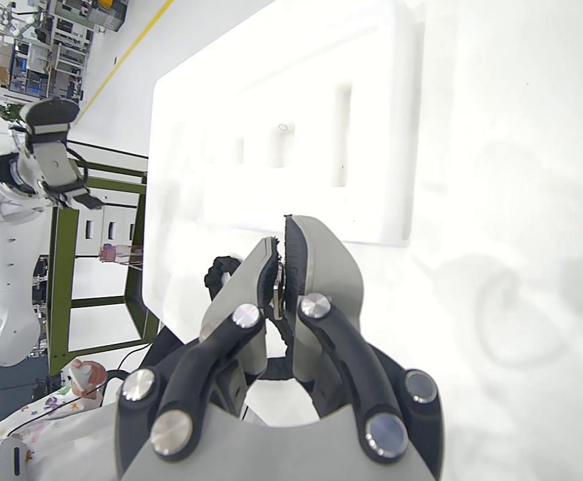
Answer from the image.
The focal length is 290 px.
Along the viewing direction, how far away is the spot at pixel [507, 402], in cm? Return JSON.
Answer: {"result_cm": 20.2}
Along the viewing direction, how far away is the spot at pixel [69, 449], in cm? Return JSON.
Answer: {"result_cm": 72.3}
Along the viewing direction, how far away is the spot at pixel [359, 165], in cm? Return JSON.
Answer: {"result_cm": 25.3}
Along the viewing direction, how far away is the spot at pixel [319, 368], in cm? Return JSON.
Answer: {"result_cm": 8.4}
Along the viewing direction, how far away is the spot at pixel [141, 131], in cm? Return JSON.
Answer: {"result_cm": 268.9}
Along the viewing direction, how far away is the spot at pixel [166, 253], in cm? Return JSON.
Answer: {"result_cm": 66.1}
